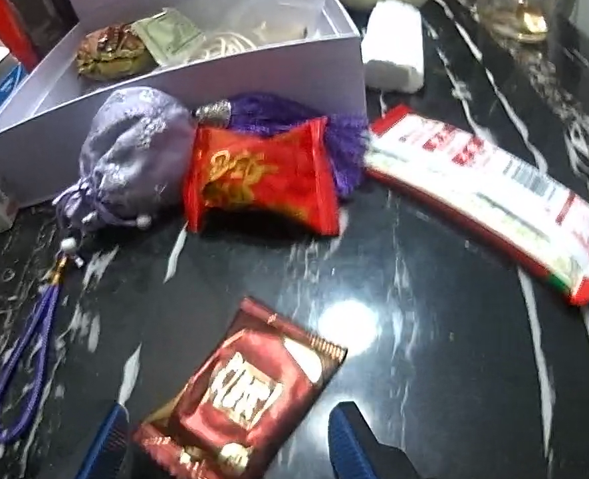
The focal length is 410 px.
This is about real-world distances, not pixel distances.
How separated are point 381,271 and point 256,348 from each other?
5.9cm

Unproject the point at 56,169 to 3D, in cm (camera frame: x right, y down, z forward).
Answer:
(-13.7, -4.6, 21.0)

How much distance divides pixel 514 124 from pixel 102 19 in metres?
0.36

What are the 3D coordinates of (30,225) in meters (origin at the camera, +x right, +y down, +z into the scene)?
(-0.160, -0.014, 0.214)

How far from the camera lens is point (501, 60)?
0.27 m

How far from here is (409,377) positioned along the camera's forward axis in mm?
130

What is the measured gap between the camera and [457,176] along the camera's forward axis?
0.17m

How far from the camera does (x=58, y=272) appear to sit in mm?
180

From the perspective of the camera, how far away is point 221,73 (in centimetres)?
18.4

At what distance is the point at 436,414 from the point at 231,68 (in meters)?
0.17

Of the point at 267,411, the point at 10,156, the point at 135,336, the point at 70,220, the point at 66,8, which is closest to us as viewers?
the point at 267,411

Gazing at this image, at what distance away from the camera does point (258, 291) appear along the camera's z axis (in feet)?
0.53

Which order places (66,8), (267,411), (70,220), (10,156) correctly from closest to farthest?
1. (267,411)
2. (70,220)
3. (10,156)
4. (66,8)

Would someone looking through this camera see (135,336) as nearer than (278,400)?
No

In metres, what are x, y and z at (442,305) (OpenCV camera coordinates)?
(0.056, 0.023, 0.146)

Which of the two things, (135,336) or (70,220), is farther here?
(70,220)

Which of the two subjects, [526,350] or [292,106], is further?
[292,106]

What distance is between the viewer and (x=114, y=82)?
317mm

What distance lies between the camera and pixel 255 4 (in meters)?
0.27

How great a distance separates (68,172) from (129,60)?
12.8 cm

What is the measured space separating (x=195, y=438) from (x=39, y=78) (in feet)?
0.95

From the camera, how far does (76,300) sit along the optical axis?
0.17 m

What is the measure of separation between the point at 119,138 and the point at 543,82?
0.28 meters
